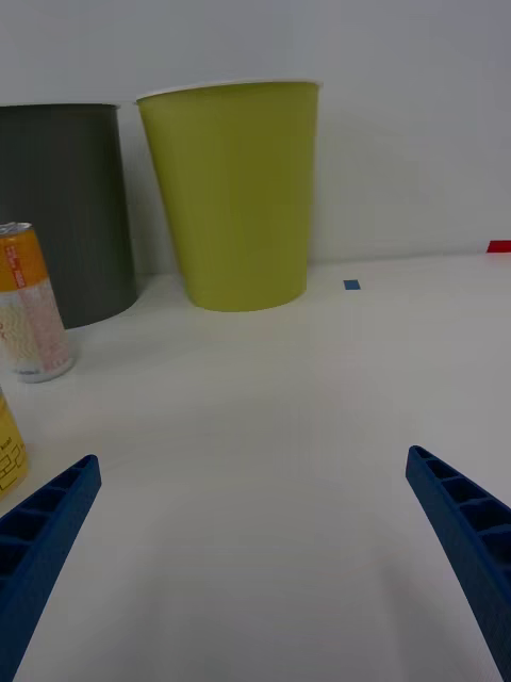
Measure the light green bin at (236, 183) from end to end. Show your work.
Actual size ≈ 22.8 cm
Edges: (227, 85), (243, 310)
Size in the image = √((243 - 227)² + (310 - 85)²) = 226 px
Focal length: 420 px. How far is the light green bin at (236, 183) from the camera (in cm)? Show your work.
Distance from the camera = focal length · actual size / size in the image = 420 · 22.8 / 226 = 42.4 cm
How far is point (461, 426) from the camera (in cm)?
28.1
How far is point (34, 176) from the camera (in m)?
0.404
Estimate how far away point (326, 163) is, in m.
0.585
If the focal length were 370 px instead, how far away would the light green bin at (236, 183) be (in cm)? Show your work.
Distance from the camera = focal length · actual size / size in the image = 370 · 22.8 / 226 = 37.3 cm
